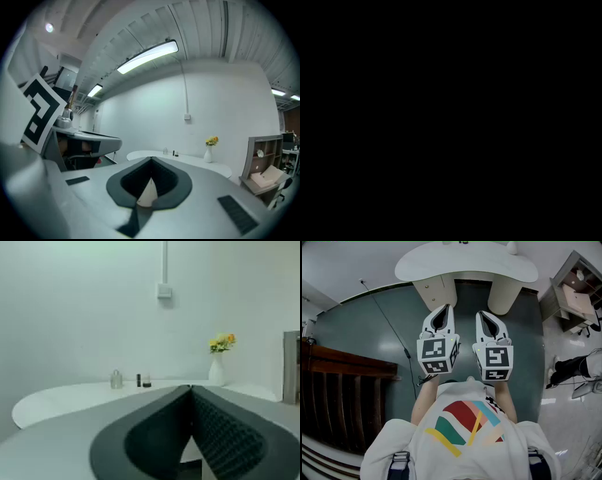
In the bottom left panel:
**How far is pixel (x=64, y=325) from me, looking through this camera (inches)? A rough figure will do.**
44 inches from the camera.

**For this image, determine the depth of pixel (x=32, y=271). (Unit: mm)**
Looks like 1036 millimeters.

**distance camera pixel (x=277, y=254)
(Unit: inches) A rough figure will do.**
It's 41 inches away.

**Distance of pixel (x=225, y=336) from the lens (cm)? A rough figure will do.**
The depth is 87 centimeters.

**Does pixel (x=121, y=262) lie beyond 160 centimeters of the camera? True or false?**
False

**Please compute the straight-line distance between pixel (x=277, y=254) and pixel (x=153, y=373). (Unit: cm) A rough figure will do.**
146 centimeters or so.

